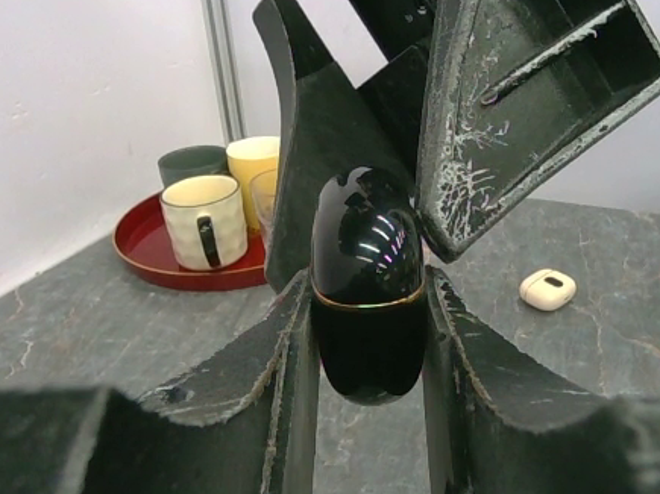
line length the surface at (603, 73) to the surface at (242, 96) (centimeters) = 91.1
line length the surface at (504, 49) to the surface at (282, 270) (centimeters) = 10.5
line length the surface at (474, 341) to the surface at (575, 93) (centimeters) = 8.3
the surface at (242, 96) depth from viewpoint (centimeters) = 100.9
